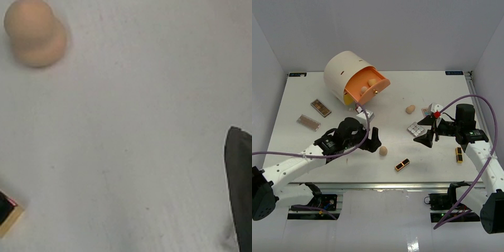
| the point at [79, 53] camera distance | 0.357 metres |
| distance from camera to the point at [136, 78] | 0.352 metres |
| range the point at [59, 195] to the point at [59, 228] | 0.021 metres |
| the point at [144, 40] depth value | 0.361 metres |
| sensor-to-point at [160, 34] distance | 0.363 metres |
| distance from camera to the point at [59, 228] | 0.321 metres |
| 3D dist the point at [144, 40] to the point at [136, 78] | 0.031 metres |
